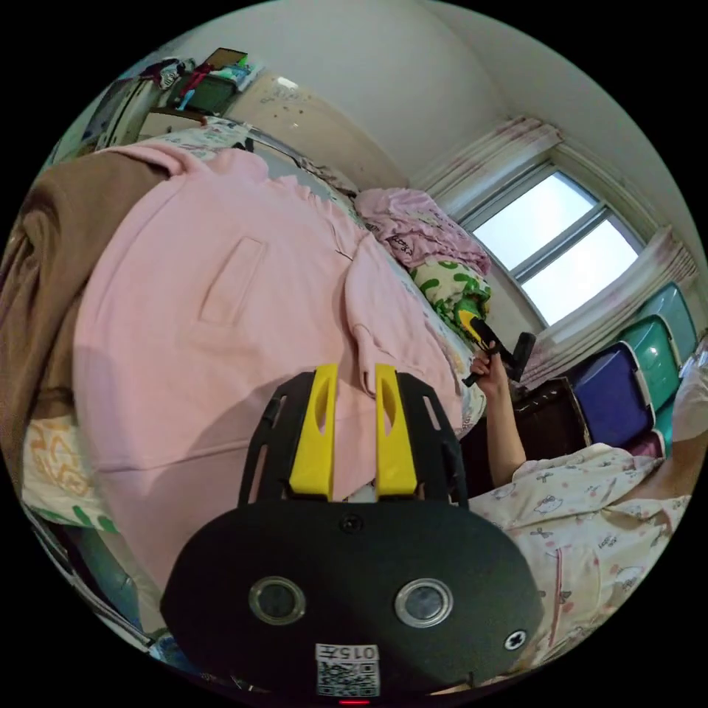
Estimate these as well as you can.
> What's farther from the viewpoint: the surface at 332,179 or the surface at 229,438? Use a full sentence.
When the surface at 332,179 and the surface at 229,438 are compared by camera distance, the farther is the surface at 332,179.
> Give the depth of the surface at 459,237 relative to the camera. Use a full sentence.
The camera sees the surface at 459,237 at a depth of 1.56 m.
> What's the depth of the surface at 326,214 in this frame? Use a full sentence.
From where the picture was taken, the surface at 326,214 is about 0.75 m away.
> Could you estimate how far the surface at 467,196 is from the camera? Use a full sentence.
The distance from the camera to the surface at 467,196 is 2.06 m.
